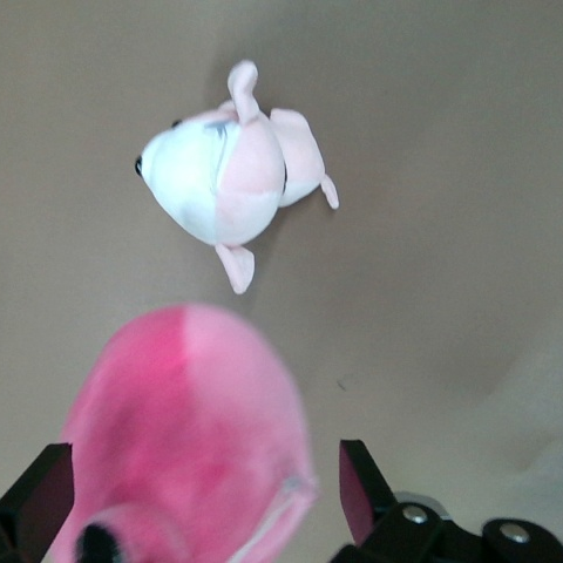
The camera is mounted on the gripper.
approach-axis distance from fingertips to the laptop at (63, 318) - Not found.
toy position in the image - (194, 434)
